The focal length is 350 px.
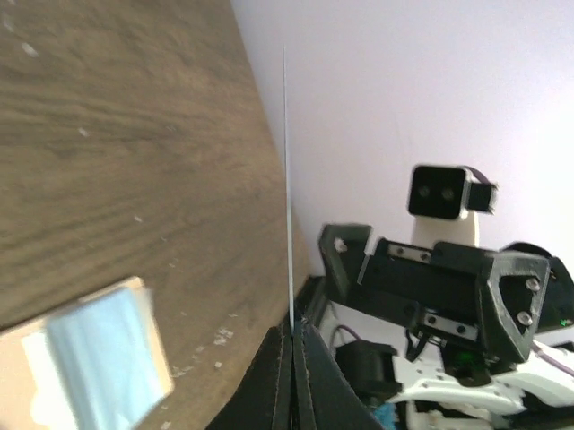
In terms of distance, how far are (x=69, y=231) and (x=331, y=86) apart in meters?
0.588

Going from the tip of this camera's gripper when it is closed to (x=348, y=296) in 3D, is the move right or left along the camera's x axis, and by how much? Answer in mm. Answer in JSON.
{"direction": "right", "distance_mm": 44}

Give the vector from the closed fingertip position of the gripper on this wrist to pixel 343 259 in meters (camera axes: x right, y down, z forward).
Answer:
(0.041, -0.003, 0.180)

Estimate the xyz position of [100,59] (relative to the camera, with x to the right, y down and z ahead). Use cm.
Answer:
(-17.7, -14.8, 32.5)

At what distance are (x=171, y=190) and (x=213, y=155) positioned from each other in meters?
0.117

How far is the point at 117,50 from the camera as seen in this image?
34.9 centimetres

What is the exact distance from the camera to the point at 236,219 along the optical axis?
0.498 m

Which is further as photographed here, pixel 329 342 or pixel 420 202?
pixel 329 342

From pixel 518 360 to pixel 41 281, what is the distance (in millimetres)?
299

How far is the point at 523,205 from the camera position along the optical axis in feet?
2.184

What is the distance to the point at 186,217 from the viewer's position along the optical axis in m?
0.393

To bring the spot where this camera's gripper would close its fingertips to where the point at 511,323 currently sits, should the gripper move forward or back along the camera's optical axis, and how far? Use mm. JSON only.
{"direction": "forward", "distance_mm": 94}

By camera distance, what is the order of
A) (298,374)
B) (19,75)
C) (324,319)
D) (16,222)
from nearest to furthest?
(298,374), (16,222), (19,75), (324,319)

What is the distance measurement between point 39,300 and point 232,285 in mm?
242

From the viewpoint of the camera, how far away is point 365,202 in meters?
0.747

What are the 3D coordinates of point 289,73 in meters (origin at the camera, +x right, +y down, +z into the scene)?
(-0.003, -0.300, 0.728)

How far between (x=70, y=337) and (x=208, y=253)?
19.7 cm

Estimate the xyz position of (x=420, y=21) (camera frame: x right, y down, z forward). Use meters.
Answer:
(0.240, -0.366, 0.645)

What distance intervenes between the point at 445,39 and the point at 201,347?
25.91 inches

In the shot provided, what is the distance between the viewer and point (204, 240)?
0.415 meters

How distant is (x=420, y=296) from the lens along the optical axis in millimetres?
260

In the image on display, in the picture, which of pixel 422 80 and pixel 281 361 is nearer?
pixel 281 361

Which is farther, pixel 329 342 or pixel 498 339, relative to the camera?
pixel 329 342

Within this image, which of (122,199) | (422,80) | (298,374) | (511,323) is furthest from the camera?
(422,80)

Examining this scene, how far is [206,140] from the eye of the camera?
1.543 ft

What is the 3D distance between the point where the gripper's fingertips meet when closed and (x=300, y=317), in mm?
555

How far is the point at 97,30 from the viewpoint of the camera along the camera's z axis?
32.9 cm
